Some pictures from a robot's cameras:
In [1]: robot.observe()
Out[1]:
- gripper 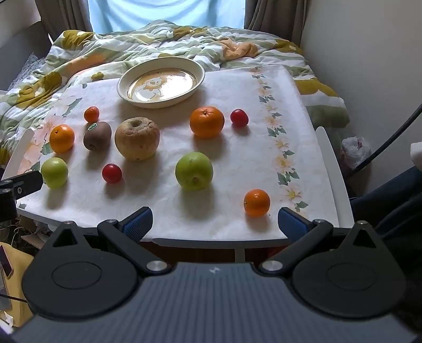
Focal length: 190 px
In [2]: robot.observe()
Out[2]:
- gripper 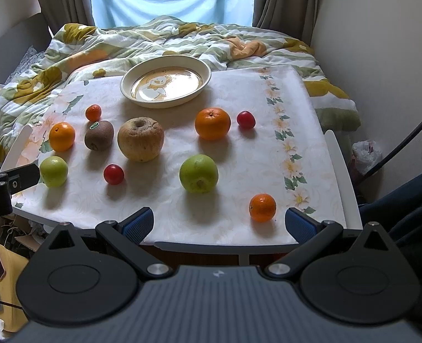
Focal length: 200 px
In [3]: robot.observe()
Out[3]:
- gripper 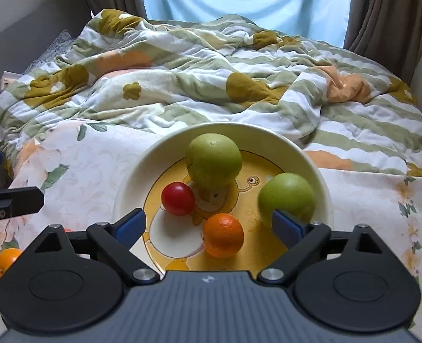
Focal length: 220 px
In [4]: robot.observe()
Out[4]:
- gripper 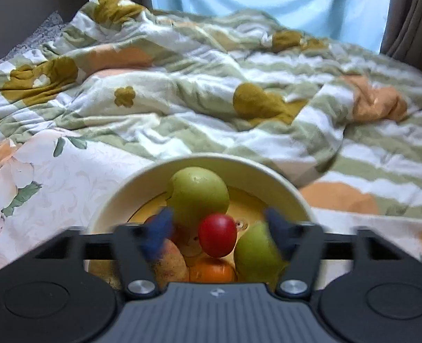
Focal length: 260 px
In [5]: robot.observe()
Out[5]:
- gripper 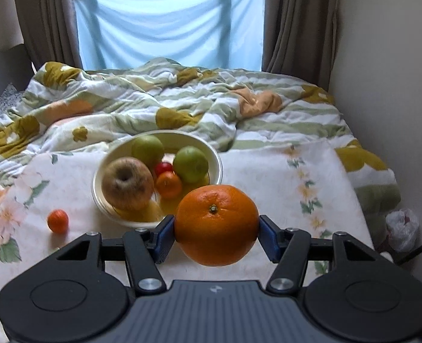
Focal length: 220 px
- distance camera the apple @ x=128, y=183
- 26 cm
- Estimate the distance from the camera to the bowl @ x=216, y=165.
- 33 cm
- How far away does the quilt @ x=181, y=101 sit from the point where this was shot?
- 92 cm
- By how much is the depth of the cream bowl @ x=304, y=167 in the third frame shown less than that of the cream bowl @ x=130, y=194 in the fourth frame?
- 4 cm
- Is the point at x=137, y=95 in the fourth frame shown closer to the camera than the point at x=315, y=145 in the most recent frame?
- nope
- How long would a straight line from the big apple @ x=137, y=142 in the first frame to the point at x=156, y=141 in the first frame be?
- 3 cm
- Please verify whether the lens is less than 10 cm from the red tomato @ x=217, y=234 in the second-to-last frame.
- nope
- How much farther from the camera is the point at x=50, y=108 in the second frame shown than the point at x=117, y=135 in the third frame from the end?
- 10 cm
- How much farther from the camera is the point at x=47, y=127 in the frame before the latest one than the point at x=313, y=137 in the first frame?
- 31 cm
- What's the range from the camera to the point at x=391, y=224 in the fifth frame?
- 56 cm
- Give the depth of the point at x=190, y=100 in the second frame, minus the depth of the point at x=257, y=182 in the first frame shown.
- 11 cm
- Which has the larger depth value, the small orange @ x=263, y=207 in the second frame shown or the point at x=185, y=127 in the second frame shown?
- the point at x=185, y=127 in the second frame shown
